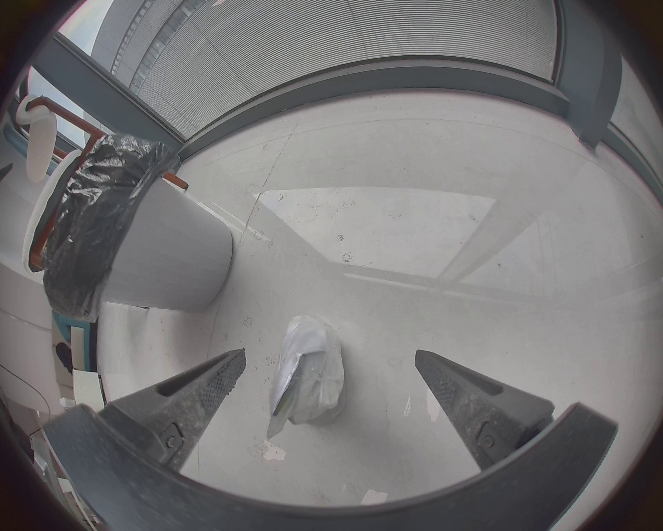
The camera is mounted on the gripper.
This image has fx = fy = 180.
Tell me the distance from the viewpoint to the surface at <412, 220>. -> approximately 7.5in
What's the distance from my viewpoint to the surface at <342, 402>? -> approximately 6.4in
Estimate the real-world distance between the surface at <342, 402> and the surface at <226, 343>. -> approximately 7.6in
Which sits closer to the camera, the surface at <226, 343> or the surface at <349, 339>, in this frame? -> the surface at <349, 339>
